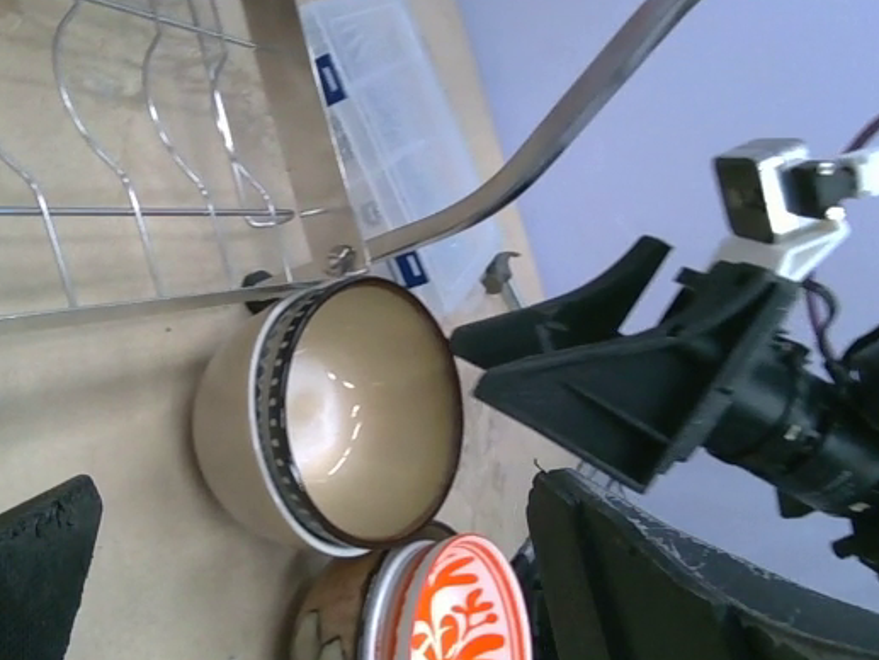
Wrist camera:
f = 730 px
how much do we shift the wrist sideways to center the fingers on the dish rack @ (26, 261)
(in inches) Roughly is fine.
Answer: Best guess: 5 in to the left.
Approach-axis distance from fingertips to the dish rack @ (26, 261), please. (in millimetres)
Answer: Approx. 133 mm.
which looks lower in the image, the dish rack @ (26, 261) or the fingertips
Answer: In the image, the fingertips appear lower than the dish rack @ (26, 261).
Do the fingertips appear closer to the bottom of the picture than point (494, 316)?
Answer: Yes.
